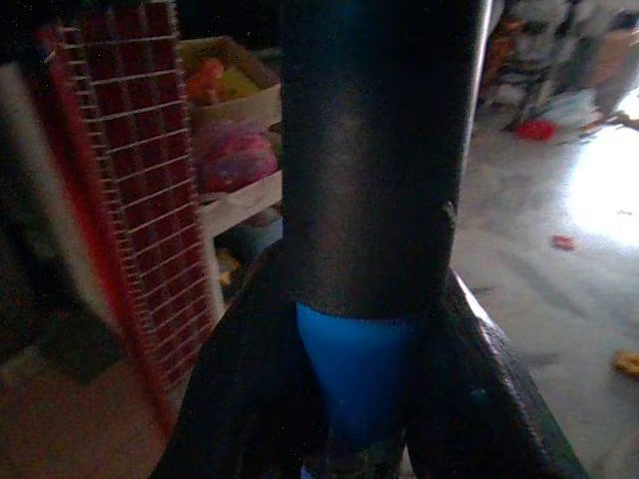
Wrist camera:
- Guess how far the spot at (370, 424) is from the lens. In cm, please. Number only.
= 6.6
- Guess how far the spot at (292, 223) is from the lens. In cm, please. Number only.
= 6.1
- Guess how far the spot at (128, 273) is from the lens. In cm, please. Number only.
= 71.1
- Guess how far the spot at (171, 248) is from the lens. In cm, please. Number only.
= 77.0
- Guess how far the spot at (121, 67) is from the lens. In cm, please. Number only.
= 56.3
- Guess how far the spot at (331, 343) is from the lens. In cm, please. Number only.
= 6.0
